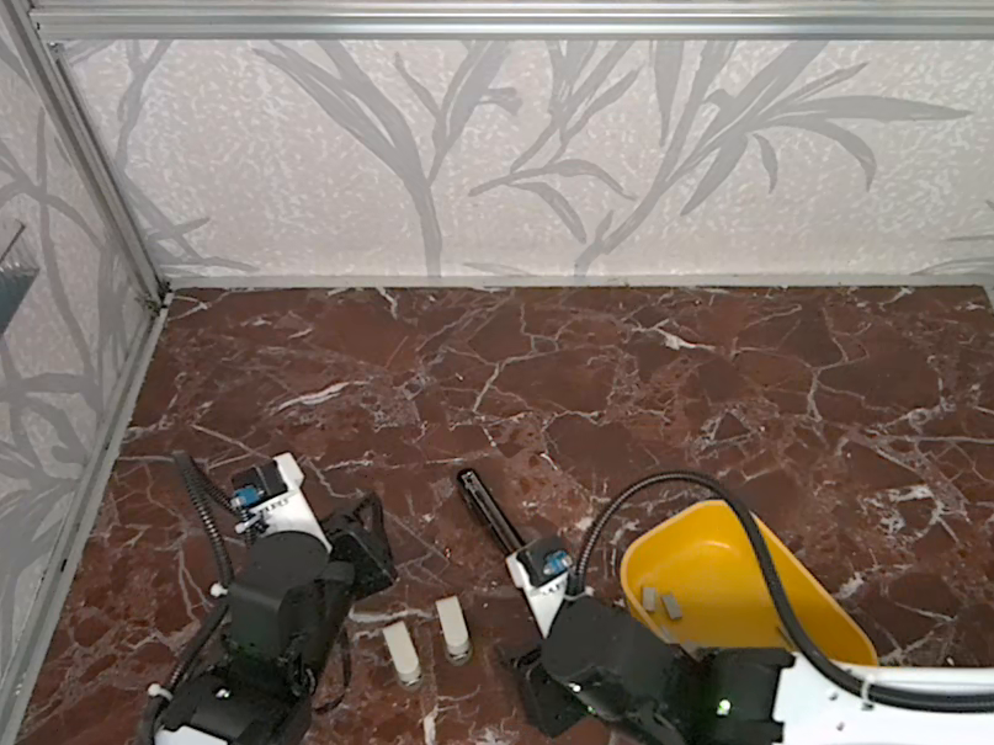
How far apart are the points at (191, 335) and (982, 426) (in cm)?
100.1
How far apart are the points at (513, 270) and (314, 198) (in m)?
0.283
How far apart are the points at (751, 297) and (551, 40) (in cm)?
44.3
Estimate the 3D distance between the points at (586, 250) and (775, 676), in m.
0.768
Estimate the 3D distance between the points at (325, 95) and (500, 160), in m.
0.222
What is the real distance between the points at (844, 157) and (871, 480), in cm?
40.4
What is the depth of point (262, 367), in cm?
114.9
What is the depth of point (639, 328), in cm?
119.4
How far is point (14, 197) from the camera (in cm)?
97.6
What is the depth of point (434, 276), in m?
1.281
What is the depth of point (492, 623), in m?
0.927
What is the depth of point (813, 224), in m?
1.220
